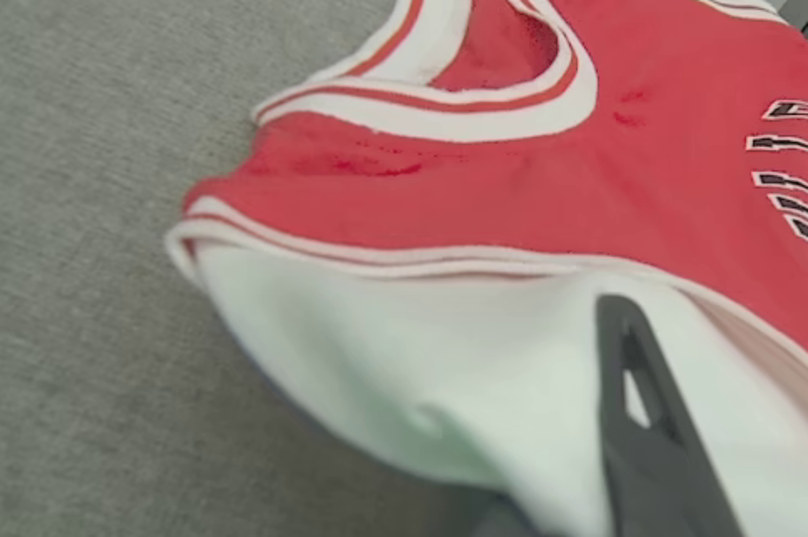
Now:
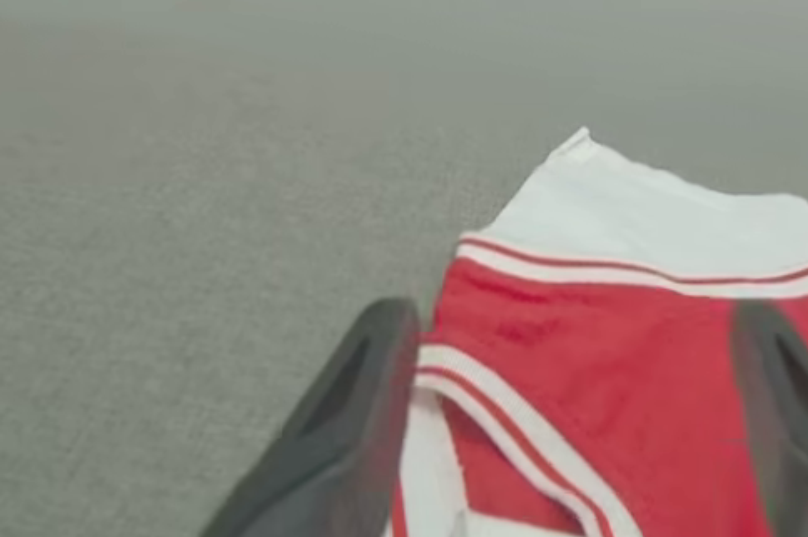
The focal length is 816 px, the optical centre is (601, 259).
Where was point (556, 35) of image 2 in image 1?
out of view
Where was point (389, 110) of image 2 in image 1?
out of view
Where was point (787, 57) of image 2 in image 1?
out of view
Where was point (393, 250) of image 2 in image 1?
out of view
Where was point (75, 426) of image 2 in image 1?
out of view
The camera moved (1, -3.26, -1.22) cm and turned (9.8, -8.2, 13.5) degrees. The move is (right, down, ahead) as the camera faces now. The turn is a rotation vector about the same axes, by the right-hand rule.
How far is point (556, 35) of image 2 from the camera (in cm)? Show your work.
In image 1: out of view, so can't triangulate
Estimated depth ≈ 73.1 cm
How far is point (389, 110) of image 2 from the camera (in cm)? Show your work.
In image 1: out of view, so can't triangulate
Estimated depth ≈ 41.3 cm
